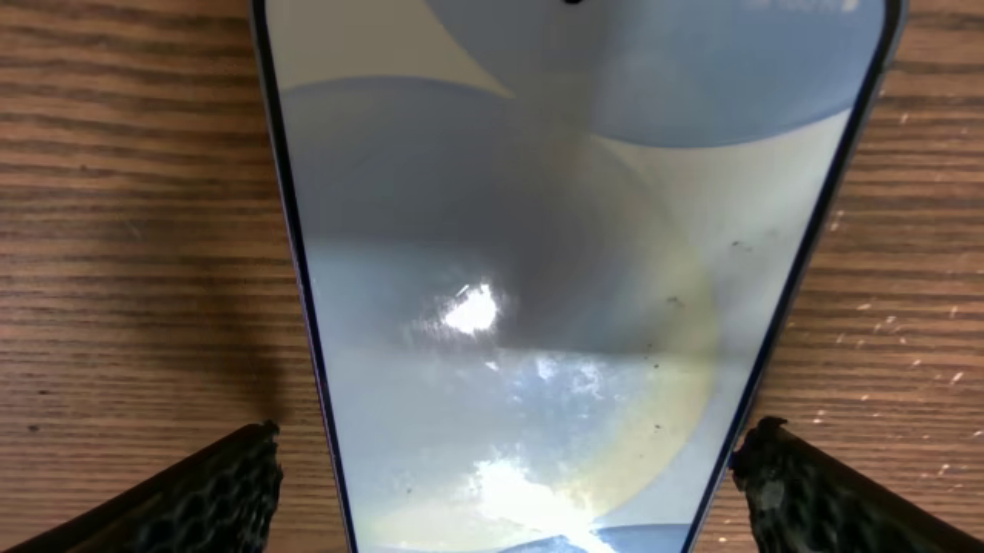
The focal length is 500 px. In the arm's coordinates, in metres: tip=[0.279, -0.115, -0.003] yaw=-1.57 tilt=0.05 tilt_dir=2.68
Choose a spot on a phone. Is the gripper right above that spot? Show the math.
Phone: pixel (561, 160)
Going straight down, the gripper lands at: (488, 447)
Gap right in the picture ≈ 0.010 m
Gap up in the picture ≈ 0.056 m
Picture right, in the arm's axes = (cos(yaw), sin(yaw)) = (cos(-1.57), sin(-1.57)) = (0.001, -1.000)
Picture up, in the arm's axes = (-sin(yaw), cos(yaw)) = (1.000, 0.001)
Move = gap right × picture right + gap up × picture up = 0.010 × (0.001, -1.000) + 0.056 × (1.000, 0.001) = (0.056, -0.010) m
Target = tip + move = (0.279, -0.115) + (0.056, -0.010) = (0.335, -0.125) m
Distance to move = √(0.056² + (-0.010)²) = 0.057 m
Lined up (within 0.02 m)? 0.057 ≥ 0.02, so no
